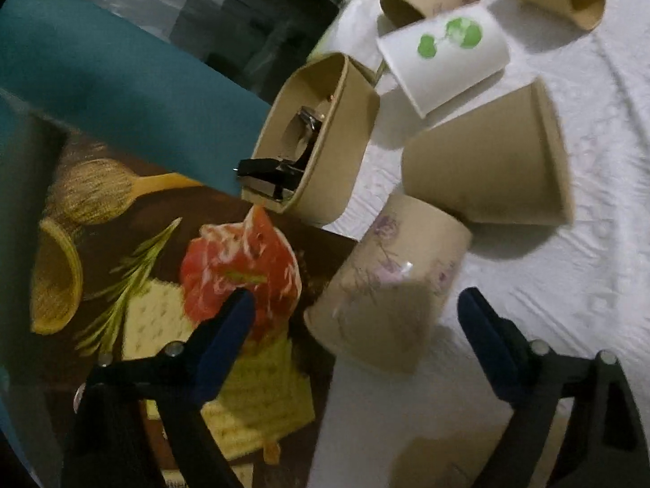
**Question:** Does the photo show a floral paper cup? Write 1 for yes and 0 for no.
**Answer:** 1

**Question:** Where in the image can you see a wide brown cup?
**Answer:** (488, 160)

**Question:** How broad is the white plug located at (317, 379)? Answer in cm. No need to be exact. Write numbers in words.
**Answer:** No white plug in this image

